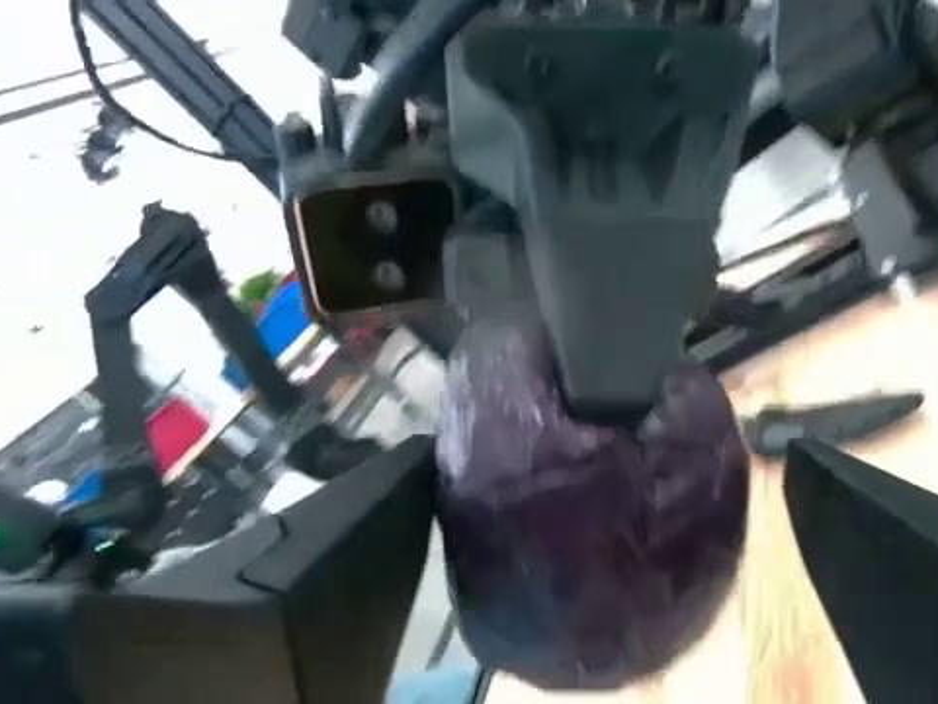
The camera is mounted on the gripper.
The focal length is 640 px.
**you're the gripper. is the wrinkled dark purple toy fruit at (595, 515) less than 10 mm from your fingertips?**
no

